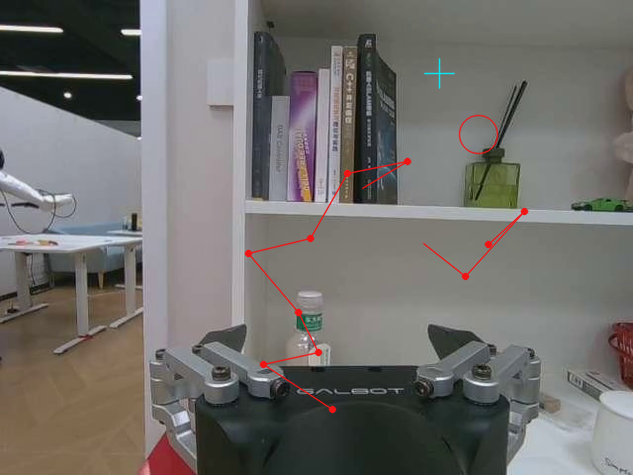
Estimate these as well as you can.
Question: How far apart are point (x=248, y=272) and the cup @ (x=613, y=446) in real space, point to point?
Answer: Roughly 542 millimeters.

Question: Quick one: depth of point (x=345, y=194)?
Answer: I'd say 600 millimeters.

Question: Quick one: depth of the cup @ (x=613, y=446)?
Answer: 495 millimeters or so.

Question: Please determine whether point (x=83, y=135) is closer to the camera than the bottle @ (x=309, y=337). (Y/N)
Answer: N.

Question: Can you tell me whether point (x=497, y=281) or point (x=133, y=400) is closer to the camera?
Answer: Point (x=497, y=281) is closer to the camera.

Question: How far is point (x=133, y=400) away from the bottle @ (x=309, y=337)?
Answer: approx 1972 millimeters

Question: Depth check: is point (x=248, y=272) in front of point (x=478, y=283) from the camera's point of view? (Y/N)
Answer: Y.

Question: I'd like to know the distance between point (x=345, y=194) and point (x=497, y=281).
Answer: They're about 422 millimeters apart.

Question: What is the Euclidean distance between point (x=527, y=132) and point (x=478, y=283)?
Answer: approx 322 millimeters

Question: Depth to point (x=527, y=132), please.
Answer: Looks like 779 millimeters.

